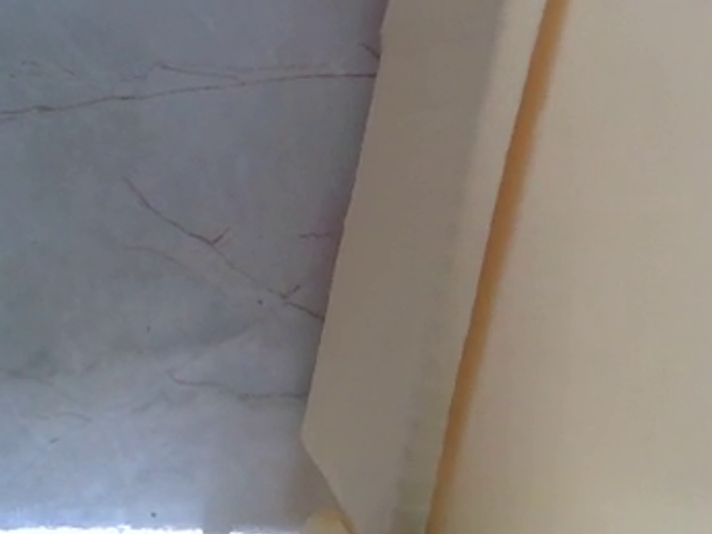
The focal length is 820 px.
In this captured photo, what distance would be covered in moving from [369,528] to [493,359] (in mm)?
24

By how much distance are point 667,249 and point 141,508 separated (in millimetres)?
88

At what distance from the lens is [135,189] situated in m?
0.119

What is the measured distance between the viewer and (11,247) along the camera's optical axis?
0.375ft

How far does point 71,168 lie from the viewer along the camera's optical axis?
0.115m

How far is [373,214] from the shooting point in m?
0.112

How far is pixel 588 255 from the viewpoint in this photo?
0.091 meters

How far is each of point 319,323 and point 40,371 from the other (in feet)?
0.143

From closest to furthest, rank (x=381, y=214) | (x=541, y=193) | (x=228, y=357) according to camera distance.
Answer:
(x=541, y=193) → (x=381, y=214) → (x=228, y=357)

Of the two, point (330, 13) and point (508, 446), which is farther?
point (330, 13)

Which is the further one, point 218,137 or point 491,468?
point 218,137

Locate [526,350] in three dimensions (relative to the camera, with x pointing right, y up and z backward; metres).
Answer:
(0.019, -0.009, -0.091)

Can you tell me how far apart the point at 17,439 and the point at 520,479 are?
0.074 metres

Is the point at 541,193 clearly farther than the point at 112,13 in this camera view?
No

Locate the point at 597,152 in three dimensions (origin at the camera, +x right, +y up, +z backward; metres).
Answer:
(0.026, 0.013, -0.089)

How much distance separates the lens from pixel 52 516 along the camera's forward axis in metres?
0.124

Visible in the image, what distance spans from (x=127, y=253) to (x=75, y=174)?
14mm

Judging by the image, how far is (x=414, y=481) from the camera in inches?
3.50

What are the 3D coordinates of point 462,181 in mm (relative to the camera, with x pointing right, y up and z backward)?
(11, 9, -88)

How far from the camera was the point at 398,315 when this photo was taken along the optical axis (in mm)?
96

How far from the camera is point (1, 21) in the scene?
0.108 m

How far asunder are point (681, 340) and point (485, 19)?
0.148 feet

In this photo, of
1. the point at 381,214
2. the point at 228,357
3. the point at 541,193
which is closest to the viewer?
the point at 541,193
